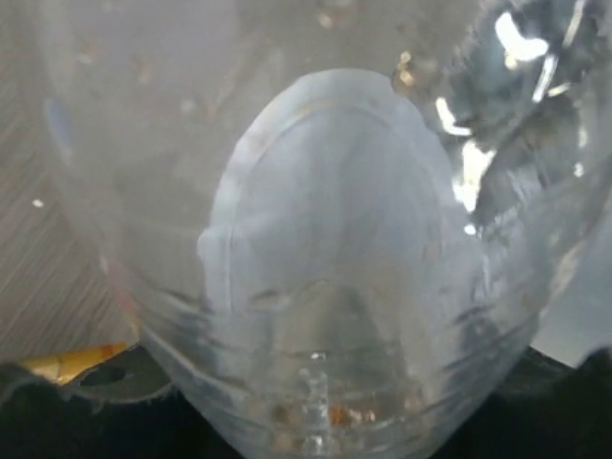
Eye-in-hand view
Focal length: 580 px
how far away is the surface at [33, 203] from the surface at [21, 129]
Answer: ~1.8 inches
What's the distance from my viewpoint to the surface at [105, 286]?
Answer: ~14.3 inches
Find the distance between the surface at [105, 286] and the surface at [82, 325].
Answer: ~1.0 inches
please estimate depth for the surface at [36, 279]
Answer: ~13.8 inches
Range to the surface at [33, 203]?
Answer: ~14.0 inches
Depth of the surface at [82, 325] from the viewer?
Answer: ~14.1 inches
